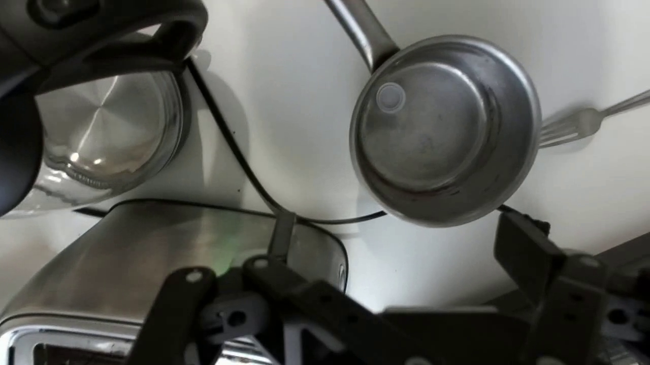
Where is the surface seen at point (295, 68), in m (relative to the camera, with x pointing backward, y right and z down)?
(-0.371, -0.031, -0.116)

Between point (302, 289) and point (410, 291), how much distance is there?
1.221 feet

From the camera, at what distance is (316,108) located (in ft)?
1.25

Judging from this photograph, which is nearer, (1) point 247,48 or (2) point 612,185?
(1) point 247,48

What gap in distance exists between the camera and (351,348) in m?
0.07

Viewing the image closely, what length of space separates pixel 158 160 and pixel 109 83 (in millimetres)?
80

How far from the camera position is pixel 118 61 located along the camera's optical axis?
233 mm

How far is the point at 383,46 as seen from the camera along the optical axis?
29.2 cm

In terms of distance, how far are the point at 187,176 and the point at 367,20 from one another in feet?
0.81

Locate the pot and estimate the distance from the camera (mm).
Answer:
(424,126), 381 mm

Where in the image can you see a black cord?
[228,137]

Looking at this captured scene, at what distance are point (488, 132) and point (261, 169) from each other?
9.37 inches

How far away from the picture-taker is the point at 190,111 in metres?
0.38

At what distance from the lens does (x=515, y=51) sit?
0.36m

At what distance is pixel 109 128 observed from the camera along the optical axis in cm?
35.3

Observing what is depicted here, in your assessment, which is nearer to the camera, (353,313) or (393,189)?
(353,313)

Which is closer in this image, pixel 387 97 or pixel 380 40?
pixel 380 40

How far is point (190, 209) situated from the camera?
372 millimetres

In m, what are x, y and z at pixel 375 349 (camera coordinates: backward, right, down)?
(-0.073, 0.010, 0.032)
